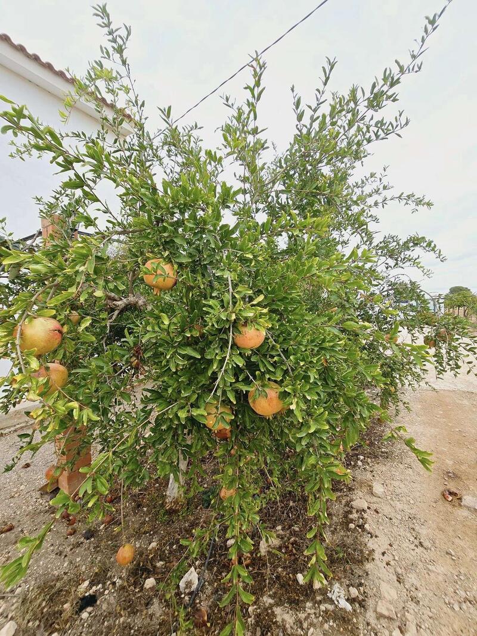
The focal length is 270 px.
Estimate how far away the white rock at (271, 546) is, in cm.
175.0
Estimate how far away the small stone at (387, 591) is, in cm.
148.0
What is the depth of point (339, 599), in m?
1.446
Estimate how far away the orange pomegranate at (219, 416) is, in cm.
97.3
